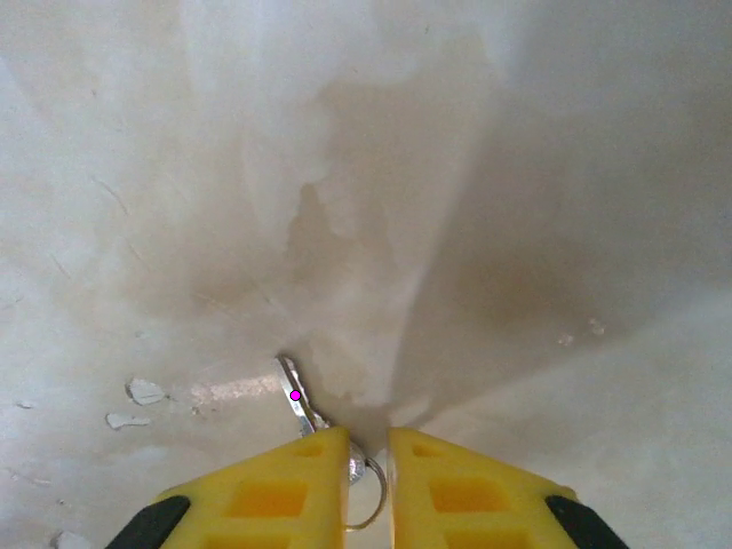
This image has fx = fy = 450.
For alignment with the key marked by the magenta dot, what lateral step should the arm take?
left: 16 mm
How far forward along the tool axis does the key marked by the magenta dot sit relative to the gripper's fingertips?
7 mm
